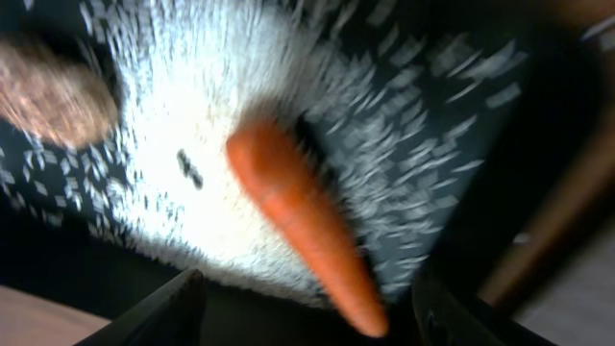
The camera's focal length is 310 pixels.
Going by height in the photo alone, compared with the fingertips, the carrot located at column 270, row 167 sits higher.
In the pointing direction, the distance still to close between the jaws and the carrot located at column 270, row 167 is 5.2 cm.
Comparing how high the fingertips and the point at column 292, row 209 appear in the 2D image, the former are lower.
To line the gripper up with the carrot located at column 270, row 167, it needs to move 1.6 cm to the left.
